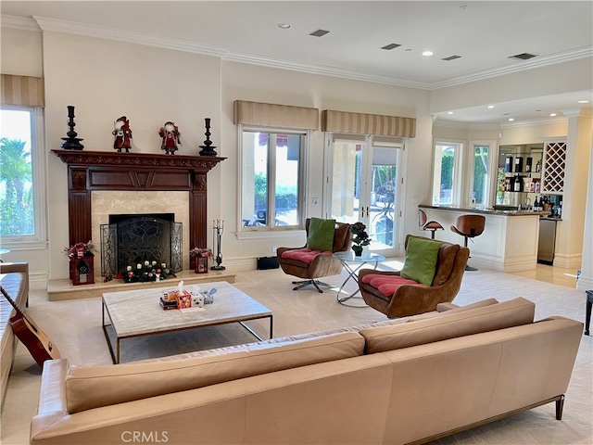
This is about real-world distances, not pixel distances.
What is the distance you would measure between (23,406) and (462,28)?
541 cm

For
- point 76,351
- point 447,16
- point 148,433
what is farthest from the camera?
point 447,16

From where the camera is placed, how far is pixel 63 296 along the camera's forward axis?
16.1 feet

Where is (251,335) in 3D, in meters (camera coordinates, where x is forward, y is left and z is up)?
(3.98, 0.41, -1.03)

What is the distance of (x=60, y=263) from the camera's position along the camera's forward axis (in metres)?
5.39

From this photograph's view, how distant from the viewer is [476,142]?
9.48m

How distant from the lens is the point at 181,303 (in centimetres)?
358

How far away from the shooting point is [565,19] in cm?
464

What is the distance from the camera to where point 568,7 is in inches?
170

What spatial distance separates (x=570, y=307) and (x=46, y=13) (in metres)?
6.82

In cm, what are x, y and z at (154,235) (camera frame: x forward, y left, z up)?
(573, 187, -16)

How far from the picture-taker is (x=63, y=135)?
5.30 meters

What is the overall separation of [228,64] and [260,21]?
4.84 ft

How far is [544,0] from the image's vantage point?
414 cm

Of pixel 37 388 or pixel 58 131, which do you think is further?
pixel 58 131

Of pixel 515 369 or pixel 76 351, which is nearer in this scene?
pixel 515 369

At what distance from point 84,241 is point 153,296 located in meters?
2.01

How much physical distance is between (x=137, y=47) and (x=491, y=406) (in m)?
5.52

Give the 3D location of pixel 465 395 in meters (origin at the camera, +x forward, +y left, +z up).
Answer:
(2.22, -0.86, -0.88)

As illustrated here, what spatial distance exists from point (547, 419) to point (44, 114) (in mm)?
5785

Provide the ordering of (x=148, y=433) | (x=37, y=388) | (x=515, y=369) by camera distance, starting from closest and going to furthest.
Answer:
(x=148, y=433), (x=515, y=369), (x=37, y=388)

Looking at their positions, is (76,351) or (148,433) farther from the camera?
(76,351)

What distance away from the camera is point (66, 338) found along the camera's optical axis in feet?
12.5
